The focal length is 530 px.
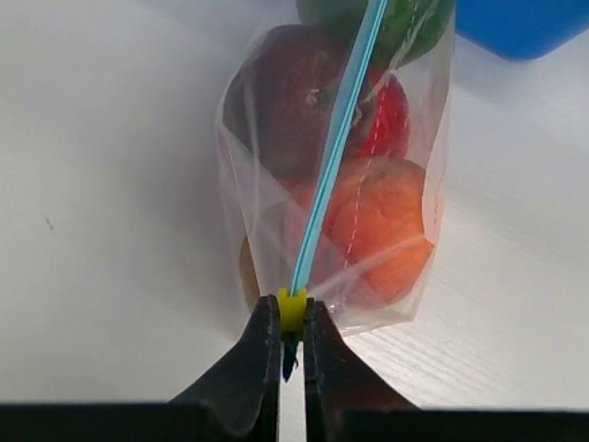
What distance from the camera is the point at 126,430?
3.3 centimetres

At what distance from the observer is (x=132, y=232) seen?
12.18 inches

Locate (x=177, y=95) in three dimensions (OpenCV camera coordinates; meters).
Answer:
(-0.074, -0.079, 0.336)

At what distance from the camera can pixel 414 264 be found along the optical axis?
0.663 ft

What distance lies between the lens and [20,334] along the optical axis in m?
0.29

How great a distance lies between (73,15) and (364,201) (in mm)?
253

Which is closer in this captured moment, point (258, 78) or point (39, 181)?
point (258, 78)

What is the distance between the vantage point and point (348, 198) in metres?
0.19

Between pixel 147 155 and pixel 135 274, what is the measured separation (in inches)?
2.88

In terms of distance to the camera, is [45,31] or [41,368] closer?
[41,368]

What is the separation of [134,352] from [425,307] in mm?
175

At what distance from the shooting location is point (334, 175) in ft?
0.52

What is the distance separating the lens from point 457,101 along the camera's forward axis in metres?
0.37

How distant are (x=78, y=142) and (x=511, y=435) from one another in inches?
12.83

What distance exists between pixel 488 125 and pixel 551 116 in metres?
0.05

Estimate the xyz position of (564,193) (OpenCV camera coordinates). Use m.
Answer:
(0.187, -0.019, 0.360)

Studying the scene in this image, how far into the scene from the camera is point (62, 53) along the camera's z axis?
332 millimetres

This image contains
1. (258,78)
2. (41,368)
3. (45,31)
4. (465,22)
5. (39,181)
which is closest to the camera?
(258,78)

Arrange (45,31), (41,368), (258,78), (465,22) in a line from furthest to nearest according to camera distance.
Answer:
(465,22) > (45,31) > (41,368) > (258,78)

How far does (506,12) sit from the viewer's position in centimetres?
33.6

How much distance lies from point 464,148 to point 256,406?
31.4cm

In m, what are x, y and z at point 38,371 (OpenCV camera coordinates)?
(-0.139, 0.082, 0.282)

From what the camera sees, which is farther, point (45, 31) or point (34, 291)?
point (45, 31)
